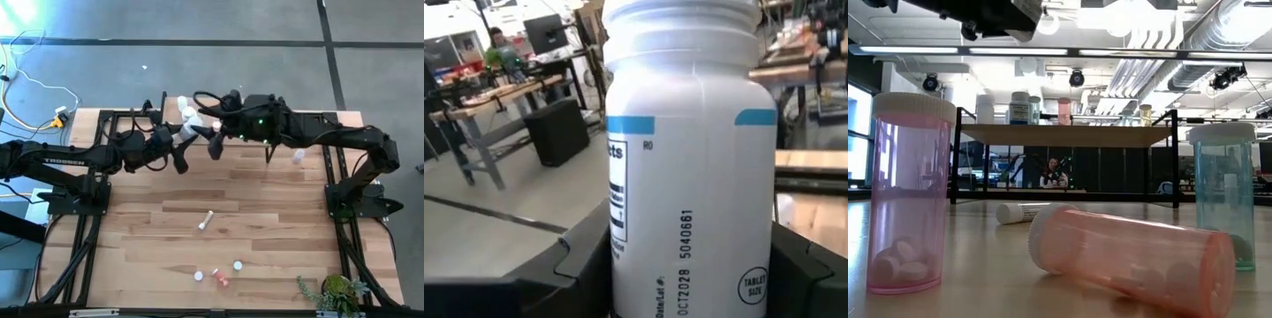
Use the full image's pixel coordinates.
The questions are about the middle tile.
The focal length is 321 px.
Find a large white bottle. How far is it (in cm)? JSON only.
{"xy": [688, 158], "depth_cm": 6.5}
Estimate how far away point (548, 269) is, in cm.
6.2
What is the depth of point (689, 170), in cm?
6.5
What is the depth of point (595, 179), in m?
2.877
